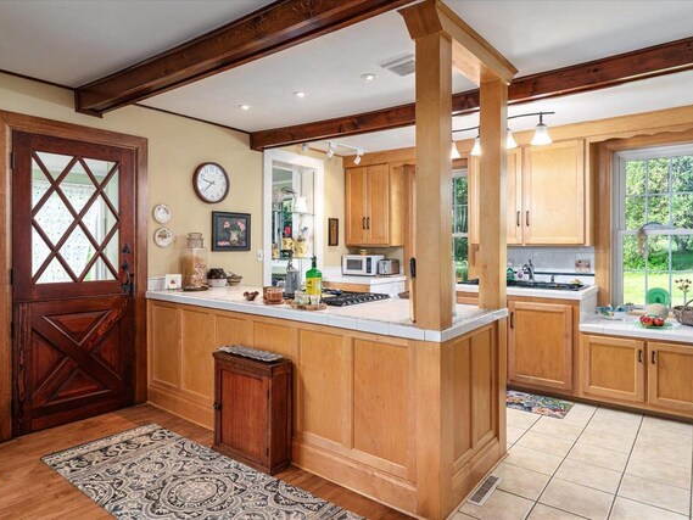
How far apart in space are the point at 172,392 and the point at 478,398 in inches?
96.4

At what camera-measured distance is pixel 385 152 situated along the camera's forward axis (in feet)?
18.4

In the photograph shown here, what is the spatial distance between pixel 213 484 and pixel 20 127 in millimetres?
2721

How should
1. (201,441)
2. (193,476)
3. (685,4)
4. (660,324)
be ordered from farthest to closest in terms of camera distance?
(660,324) > (201,441) > (193,476) > (685,4)

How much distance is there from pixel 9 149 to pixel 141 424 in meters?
2.17

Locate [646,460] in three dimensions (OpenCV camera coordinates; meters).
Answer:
(1.89, 1.27, 2.91)

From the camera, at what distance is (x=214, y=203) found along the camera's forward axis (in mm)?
4399

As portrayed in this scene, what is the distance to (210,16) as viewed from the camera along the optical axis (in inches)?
92.4

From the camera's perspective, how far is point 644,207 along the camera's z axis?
439cm

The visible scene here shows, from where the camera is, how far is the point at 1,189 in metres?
3.08

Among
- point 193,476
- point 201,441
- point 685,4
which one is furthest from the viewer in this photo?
point 201,441

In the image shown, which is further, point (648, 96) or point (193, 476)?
point (648, 96)

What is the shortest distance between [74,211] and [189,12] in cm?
194

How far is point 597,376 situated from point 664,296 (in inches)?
42.8

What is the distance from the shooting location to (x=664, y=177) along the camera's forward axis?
4.29 m

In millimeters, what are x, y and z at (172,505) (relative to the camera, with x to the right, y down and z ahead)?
(-902, 1274, 2362)

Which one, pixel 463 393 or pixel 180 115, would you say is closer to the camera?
pixel 463 393

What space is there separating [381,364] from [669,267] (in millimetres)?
3387

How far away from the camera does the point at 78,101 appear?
11.2ft

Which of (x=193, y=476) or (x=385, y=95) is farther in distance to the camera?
(x=385, y=95)

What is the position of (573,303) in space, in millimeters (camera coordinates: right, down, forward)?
(1968, 381, 4006)

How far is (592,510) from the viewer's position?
235 cm

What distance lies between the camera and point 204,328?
3.48 metres
